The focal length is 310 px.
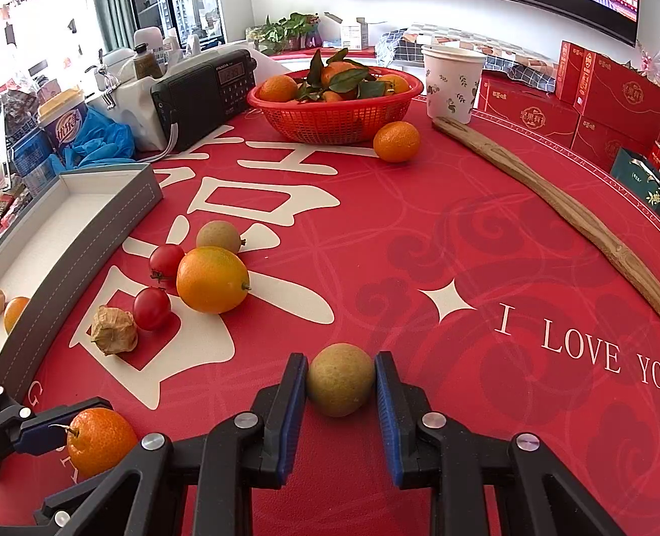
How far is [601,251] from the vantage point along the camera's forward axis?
0.16 meters

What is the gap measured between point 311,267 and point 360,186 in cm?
8.4

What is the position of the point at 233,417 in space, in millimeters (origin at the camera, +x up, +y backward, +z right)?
(-42, -78, -28)

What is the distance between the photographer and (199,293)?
13.9 cm

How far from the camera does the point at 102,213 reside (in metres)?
0.18

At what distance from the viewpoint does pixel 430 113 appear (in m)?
0.31

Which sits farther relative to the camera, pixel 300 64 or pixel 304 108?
pixel 300 64

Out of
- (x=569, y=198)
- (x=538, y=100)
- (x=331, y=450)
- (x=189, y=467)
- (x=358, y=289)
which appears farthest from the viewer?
(x=538, y=100)

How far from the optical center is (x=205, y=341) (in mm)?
146

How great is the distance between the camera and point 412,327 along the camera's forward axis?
0.462ft

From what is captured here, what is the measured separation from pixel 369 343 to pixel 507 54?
152.2cm

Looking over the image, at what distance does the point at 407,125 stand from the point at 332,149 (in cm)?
7.5

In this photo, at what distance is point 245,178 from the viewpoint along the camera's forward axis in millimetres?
249

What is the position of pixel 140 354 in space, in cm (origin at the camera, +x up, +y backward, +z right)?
(-4.6, -14.2, -10.4)

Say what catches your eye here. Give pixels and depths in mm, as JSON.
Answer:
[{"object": "red tablecloth", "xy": [439, 219], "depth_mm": 192}, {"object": "longan", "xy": [340, 379], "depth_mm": 105}]

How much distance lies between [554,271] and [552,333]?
0.05 metres

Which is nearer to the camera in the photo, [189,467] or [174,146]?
[189,467]

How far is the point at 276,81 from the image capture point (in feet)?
0.86
